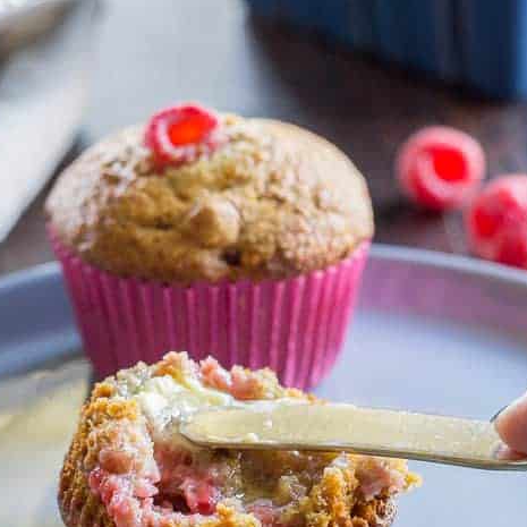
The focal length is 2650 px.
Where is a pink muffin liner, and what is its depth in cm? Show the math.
Location: (214, 319)
Endpoints: (74, 312), (348, 323)
Span in pixels = sqrt((348 - 74)^2 + (323 - 312)^2) = 274 px
Physical span: about 5.8 cm
Distance from the camera = focal length * physical span / span in pixels = 2650 * 5.8 / 274 = 56.1 cm
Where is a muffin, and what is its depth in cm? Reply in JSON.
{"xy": [215, 493], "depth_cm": 48.2}
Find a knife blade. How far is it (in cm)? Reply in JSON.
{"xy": [375, 434], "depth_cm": 47.3}
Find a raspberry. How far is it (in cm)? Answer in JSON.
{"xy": [523, 222], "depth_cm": 62.1}
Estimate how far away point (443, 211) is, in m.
0.657
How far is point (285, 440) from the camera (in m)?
0.478
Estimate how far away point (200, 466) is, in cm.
48.4
